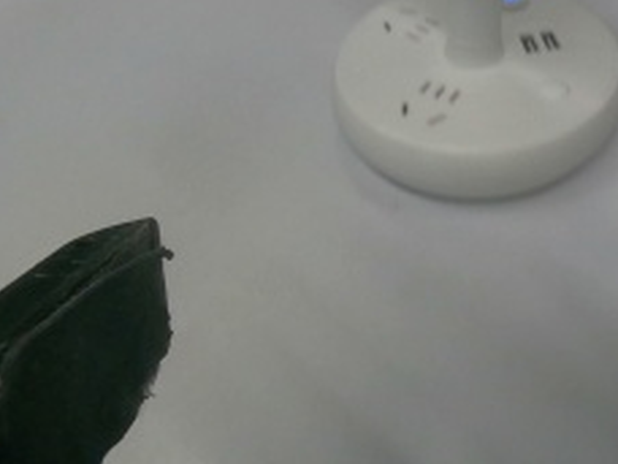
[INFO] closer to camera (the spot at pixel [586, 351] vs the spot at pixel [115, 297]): The spot at pixel [115, 297].
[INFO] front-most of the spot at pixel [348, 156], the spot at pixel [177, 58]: The spot at pixel [348, 156].
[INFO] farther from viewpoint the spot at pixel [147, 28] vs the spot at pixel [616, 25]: The spot at pixel [147, 28].
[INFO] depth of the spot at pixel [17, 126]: 30.4 centimetres.
